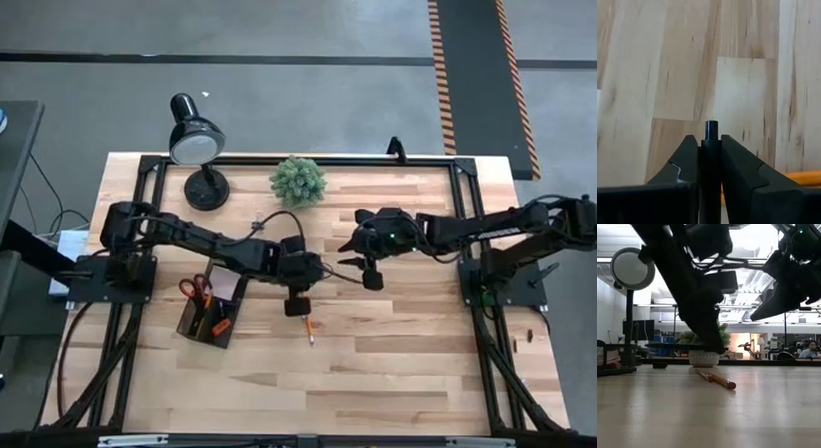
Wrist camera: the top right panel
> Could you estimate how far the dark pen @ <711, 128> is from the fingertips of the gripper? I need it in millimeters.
15mm
